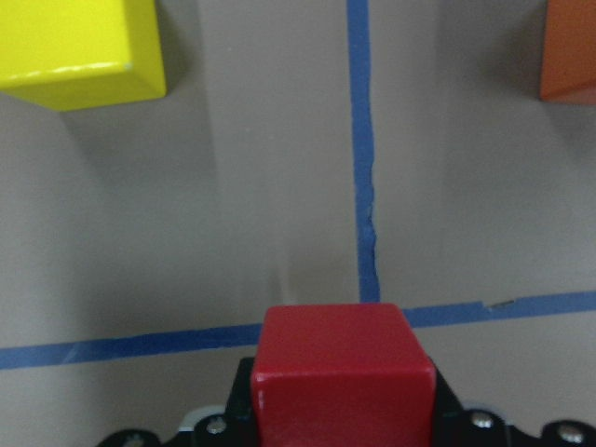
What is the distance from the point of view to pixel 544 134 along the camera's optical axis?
0.195 metres

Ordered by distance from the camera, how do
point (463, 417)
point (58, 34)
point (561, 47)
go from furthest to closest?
point (561, 47), point (58, 34), point (463, 417)

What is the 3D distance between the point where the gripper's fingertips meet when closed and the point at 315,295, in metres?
0.043

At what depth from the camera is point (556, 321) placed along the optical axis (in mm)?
203

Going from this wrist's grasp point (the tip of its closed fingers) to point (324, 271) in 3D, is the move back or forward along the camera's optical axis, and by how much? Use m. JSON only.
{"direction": "forward", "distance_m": 0.032}

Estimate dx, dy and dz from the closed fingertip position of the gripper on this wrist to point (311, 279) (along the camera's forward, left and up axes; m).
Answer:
(0.032, 0.008, 0.033)

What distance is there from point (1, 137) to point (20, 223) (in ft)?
0.120

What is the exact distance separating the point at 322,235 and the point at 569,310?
12.3cm

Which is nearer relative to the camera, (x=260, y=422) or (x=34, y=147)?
(x=260, y=422)

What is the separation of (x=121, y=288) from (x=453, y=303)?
150mm

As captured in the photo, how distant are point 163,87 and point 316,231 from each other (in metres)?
0.089

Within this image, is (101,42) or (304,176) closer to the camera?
(101,42)

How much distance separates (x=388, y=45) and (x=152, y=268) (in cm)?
14.1

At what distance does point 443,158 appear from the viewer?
0.635ft

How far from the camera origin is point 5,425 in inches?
7.42

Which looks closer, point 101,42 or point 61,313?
point 101,42

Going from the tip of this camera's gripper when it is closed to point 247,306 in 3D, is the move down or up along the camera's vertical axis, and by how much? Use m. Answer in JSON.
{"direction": "up", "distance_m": 0.021}

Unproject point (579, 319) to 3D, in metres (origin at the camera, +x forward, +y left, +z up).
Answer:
(0.204, -0.132, -0.045)

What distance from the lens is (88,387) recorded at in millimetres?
193

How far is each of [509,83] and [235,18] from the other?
12.4 cm

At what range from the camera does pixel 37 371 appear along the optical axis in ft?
0.627

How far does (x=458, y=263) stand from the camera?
198 mm

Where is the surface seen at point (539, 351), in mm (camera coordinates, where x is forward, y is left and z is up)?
(202, -112, -59)

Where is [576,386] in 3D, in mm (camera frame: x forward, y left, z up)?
(203, -130, -76)

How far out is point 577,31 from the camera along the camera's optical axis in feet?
0.561

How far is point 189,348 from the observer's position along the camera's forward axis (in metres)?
0.196

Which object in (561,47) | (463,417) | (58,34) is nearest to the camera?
(463,417)
